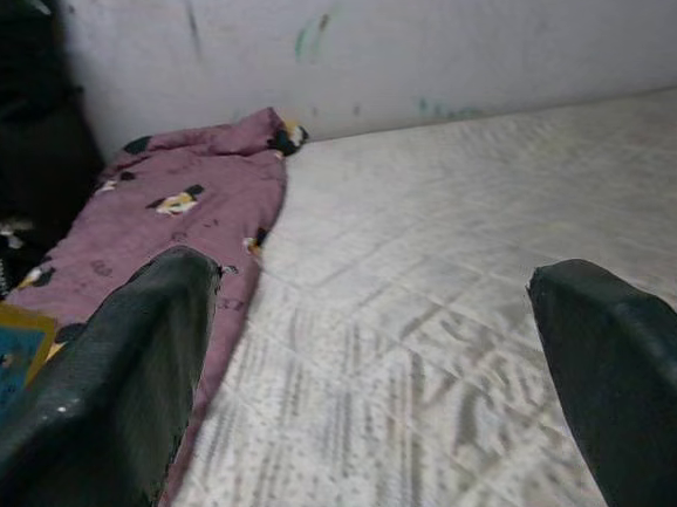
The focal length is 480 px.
does the point at x=429, y=102 sit closer to the lens than the point at x=588, y=134 does
True or false?
false
distance the point at x=429, y=102 and the point at x=588, y=134
(Unit: mm) Just the number.
418
The point at x=392, y=179 is how far from the camera in mm? Just the number.
1076
From this vantage point, how far off is the point at x=84, y=271 in mm? Just the number.
912
Which is farther from the spot the photo was taken from, the point at x=240, y=239 or the point at x=333, y=323?
point at x=240, y=239
What distance separates the point at x=544, y=430 from the camera in mm? Just the number.
499
Find the real distance, not the image one, between the point at x=544, y=430 and the point at x=333, y=323. (Unit: mm) Just the number.
309
How far apart are the point at x=392, y=179 and the point at x=240, y=239 in real space, point to point in mm? Just the number.
380
